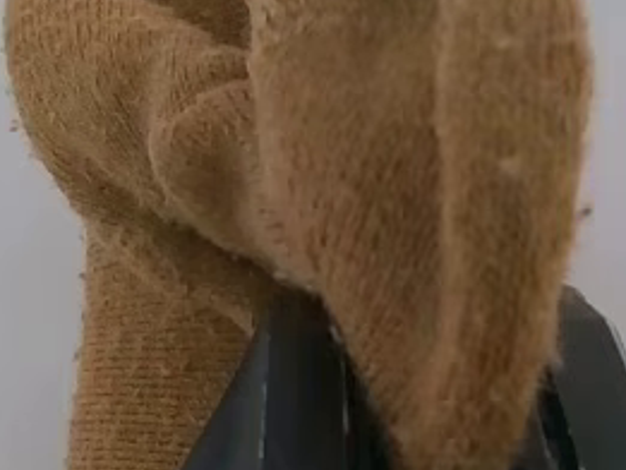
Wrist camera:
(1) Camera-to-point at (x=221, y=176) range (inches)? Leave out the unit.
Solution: 3.3
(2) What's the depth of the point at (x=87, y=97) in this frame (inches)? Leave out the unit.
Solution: 3.9
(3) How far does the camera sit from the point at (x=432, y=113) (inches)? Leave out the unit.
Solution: 2.5
